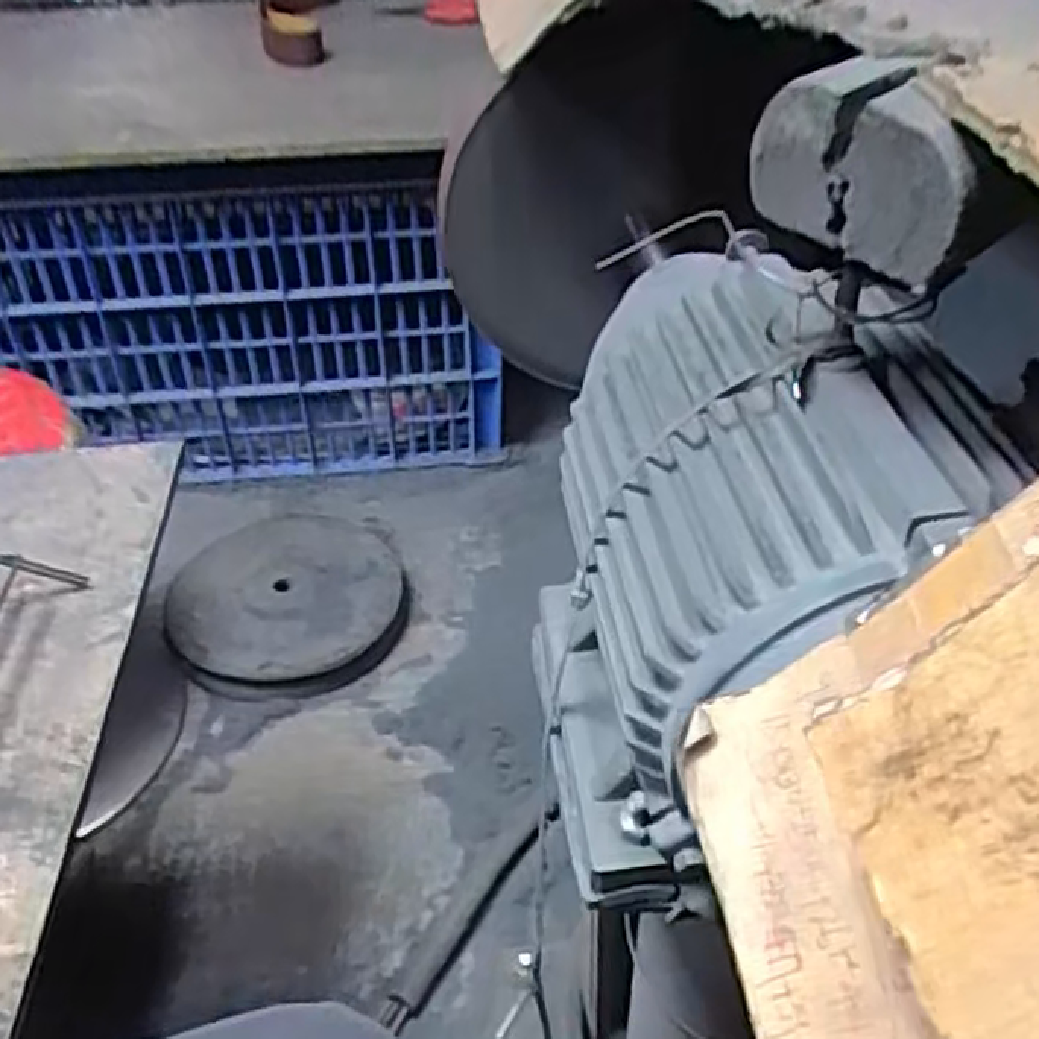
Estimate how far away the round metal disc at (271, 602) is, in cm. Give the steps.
Edge pixels: (164, 602), (410, 602)
Real size ≈ 30.9 cm
Size in the image = 410 − 164 = 246 px
Focal length ≈ 1070 px
Depth = focal length × real size / size in the image = 1070 × 30.9 / 246 = 134.4 cm
